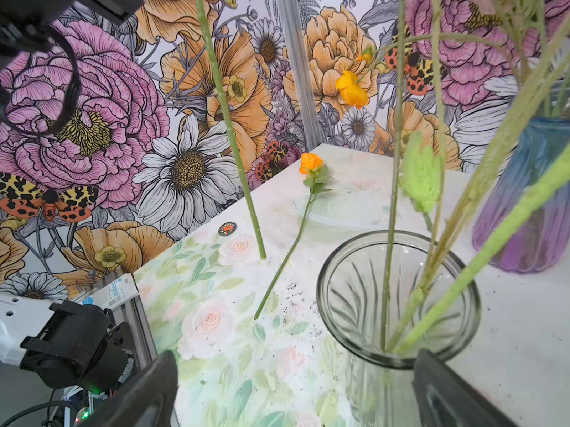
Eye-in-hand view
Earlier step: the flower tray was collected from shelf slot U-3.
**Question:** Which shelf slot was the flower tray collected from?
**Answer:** Slot U-3

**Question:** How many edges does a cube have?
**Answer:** A cube has twelve edges.

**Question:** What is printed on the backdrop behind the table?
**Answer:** It has large pink, orange and white flowers drawn with dark outlines, along with some butterflies or moths.

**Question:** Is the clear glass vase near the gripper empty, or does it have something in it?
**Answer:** It has stems in it

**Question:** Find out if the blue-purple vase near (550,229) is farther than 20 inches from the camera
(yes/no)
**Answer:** no

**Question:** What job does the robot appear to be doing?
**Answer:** Arranging flowers in a vase

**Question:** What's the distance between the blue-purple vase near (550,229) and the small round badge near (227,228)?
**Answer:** about 23.9 inches

